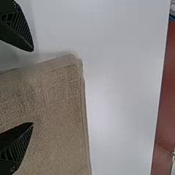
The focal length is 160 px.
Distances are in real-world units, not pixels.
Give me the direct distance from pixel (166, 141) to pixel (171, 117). Roughly 0.49 m
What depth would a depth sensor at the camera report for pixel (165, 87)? Roughly 2.23 m
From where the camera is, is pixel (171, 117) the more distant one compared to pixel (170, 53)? Yes
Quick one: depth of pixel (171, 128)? Roughly 2.82 m
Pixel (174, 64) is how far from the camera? Roughly 2.21 m
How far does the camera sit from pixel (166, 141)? Roughly 2.84 m
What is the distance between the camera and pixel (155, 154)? Roughly 2.70 m
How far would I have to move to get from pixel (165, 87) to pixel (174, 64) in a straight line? Roughly 0.36 m
